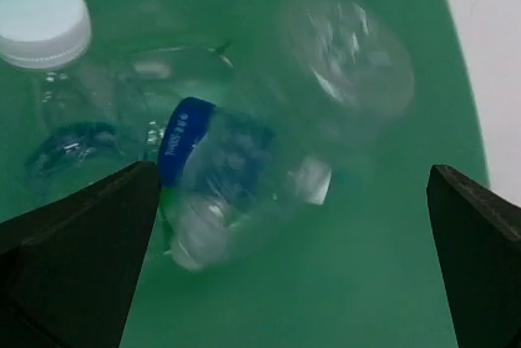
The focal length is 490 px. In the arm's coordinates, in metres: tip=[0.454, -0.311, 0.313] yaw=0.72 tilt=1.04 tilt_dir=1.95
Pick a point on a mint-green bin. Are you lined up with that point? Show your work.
Mint-green bin: pixel (327, 323)
Going straight down, the gripper lands at: (131, 160)
Gap right in the picture: about 0.074 m
Gap up in the picture: about -0.088 m
Picture right, in the arm's axes = (cos(yaw), sin(yaw)) = (cos(0.72), sin(0.72)) = (0.752, 0.659)
Picture up, in the arm's axes = (-sin(yaw), cos(yaw)) = (-0.659, 0.752)
Move = gap right * picture right + gap up * picture up = 0.074 * (0.752, 0.659) + (-0.088) * (-0.659, 0.752) = (0.114, -0.017) m
Goal = tip + move = (0.454, -0.311) + (0.114, -0.017) = (0.568, -0.328) m
Distance to move = sqrt(0.114^2 + (-0.017)^2) = 0.115 m
Lined up (within 0.02 m)? 0.115 >= 0.02, so no
